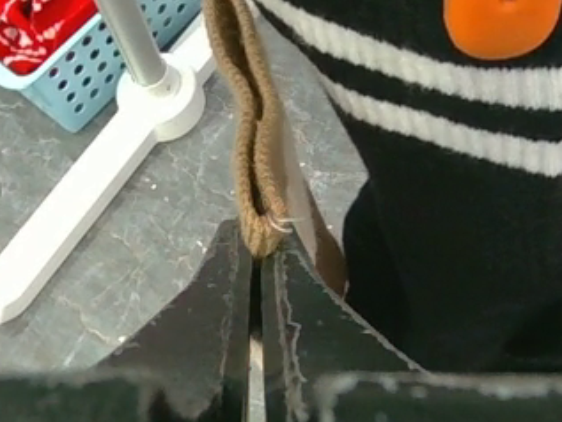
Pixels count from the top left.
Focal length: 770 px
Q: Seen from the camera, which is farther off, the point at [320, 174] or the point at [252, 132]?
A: the point at [320, 174]
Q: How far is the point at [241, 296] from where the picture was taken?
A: ~10.4 centimeters
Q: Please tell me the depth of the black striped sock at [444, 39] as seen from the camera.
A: ~11.4 centimeters
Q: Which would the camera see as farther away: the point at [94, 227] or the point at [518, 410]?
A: the point at [94, 227]
